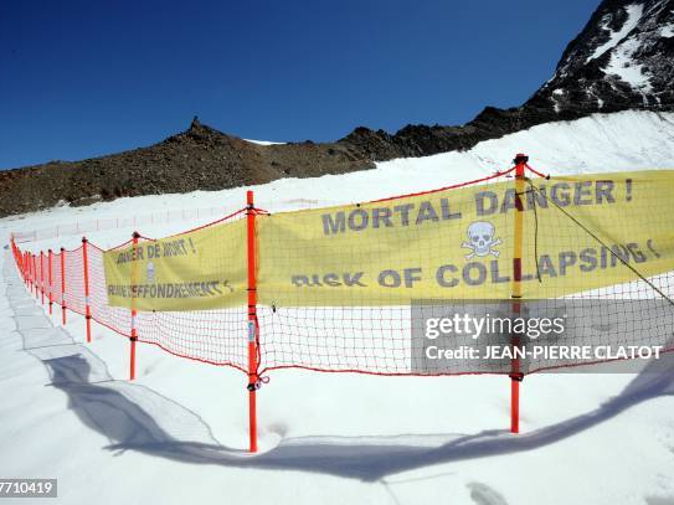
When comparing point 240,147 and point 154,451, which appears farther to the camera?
point 240,147

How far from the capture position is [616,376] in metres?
3.55

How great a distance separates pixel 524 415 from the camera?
122 inches

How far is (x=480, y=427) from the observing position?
296 centimetres

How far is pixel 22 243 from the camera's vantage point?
2676 centimetres

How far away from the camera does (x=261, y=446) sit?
10.1ft

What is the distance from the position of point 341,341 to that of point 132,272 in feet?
9.98

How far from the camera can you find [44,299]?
11.1 metres

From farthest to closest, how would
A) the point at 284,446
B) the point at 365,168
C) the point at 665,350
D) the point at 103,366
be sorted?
the point at 365,168
the point at 103,366
the point at 665,350
the point at 284,446

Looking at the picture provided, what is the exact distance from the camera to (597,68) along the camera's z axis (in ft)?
233

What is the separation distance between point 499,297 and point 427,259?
0.61m

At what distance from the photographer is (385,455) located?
8.90 ft

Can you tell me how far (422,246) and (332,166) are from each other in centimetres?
4884

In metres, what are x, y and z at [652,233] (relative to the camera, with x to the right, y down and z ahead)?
(2.63, -0.16, 3.07)

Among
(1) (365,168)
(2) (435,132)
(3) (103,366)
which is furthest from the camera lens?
(2) (435,132)

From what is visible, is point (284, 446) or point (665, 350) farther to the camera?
point (665, 350)

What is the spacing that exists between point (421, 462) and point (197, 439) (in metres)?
1.86

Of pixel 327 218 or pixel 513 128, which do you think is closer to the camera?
pixel 327 218

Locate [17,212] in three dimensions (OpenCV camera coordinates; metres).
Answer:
(-37.05, -4.64, 43.90)

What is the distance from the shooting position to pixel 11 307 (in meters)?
9.88

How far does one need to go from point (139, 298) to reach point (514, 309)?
4.47m

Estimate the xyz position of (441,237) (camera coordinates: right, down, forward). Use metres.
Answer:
(0.81, -0.12, 2.88)

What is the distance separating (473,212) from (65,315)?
28.9 ft
